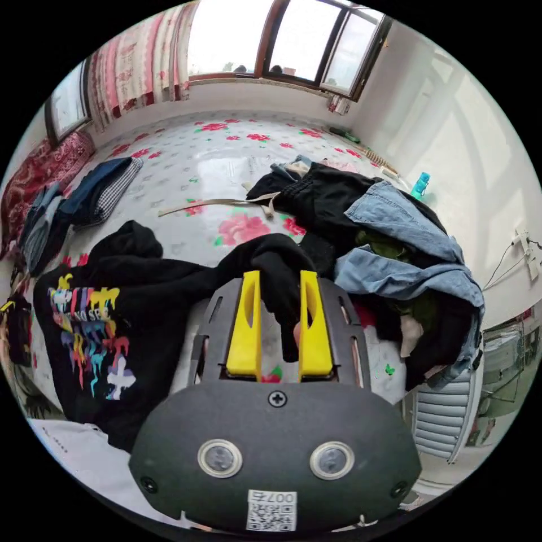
Depth ordering question: pixel x=168, y=166 in front of pixel x=157, y=347 relative to the camera? Reply YES or NO. Answer: NO
Does pixel x=382, y=387 sit beyond the 170 millimeters mark from the camera? Reply YES or NO. Answer: YES
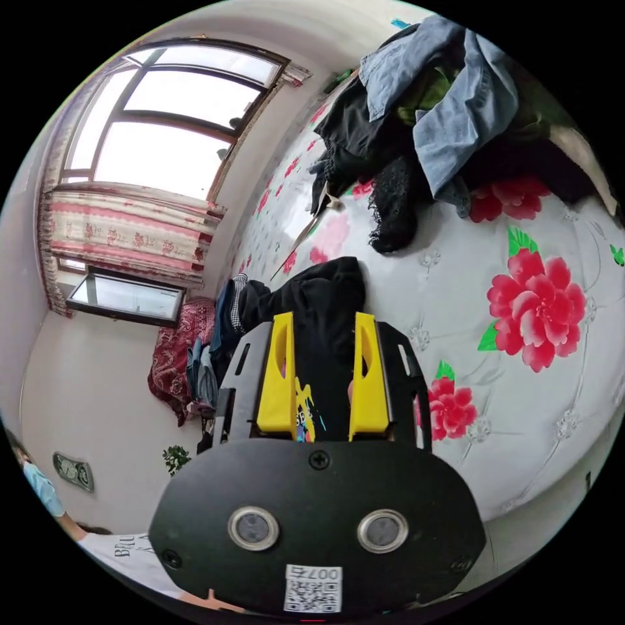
Depth ordering question: pixel x=290, y=224 in front of pixel x=463, y=234 relative to the camera? Reply YES or NO. Answer: NO
Does pixel x=194, y=282 sit beyond the 1000 millimeters mark from the camera? Reply YES or NO. Answer: YES
